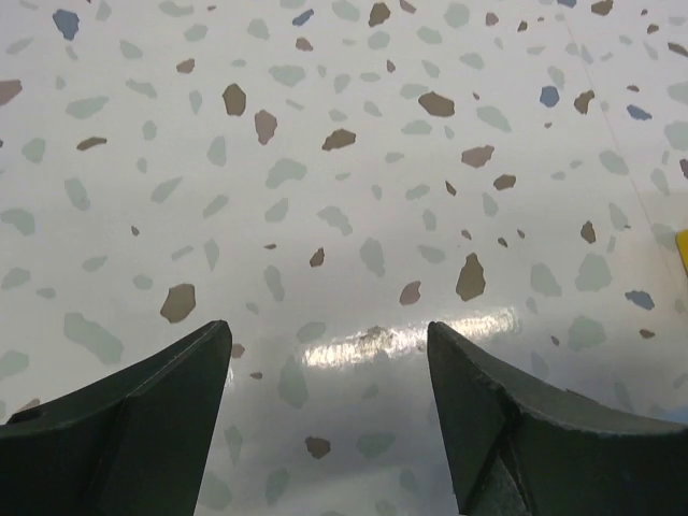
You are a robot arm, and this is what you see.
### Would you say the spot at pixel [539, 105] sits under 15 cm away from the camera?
no

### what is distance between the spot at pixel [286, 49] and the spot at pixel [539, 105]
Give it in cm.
15.1

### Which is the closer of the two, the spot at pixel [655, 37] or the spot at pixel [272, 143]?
spot at pixel [272, 143]

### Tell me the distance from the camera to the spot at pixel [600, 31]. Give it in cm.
26.9

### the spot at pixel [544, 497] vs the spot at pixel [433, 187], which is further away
spot at pixel [433, 187]

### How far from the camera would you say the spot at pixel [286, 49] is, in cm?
23.8

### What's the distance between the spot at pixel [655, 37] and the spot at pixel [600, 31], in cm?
3.8

